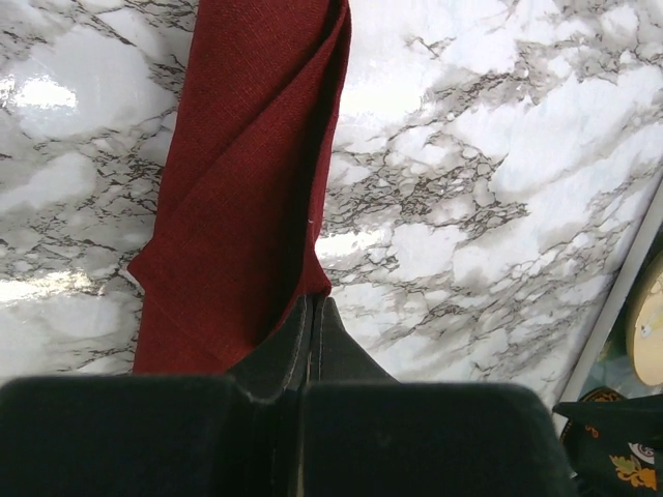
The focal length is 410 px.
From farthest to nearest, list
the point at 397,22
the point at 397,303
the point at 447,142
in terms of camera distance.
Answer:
the point at 397,303, the point at 447,142, the point at 397,22

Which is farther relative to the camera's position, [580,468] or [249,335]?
[580,468]

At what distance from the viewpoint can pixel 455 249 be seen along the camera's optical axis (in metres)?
0.289

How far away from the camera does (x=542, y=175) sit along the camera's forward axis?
304 millimetres

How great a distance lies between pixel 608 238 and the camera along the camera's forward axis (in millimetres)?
375

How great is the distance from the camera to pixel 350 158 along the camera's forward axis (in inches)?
8.96

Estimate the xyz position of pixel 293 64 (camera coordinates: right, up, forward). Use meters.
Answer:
(-0.017, 0.080, 0.171)

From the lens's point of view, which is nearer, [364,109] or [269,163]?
[269,163]

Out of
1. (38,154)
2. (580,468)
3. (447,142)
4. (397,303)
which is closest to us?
(38,154)

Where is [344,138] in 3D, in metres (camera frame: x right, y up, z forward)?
(0.006, 0.063, 0.222)

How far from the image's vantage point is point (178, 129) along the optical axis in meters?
0.165

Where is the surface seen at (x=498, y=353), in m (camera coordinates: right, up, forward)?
(0.146, -0.089, 0.358)

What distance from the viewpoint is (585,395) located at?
1.457 ft

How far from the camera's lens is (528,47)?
25.8cm

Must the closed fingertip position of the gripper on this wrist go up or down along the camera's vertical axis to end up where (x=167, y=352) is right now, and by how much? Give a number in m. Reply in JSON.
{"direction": "down", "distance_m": 0.026}

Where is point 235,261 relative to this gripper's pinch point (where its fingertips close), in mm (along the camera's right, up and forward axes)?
(-38, 15, 35)

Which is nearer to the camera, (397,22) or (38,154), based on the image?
(38,154)

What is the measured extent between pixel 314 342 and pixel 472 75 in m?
0.215

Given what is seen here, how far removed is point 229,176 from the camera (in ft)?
0.563

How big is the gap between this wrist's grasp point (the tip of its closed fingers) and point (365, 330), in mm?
135

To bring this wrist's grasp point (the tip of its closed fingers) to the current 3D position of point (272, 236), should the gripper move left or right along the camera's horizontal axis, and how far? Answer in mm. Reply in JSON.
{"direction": "left", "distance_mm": 22}

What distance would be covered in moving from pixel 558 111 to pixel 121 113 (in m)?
0.282

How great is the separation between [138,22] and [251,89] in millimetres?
53

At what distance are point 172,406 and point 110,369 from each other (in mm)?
207

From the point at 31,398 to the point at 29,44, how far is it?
0.174 m

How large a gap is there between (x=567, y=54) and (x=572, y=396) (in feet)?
1.117

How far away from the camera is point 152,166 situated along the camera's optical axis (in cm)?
18.4
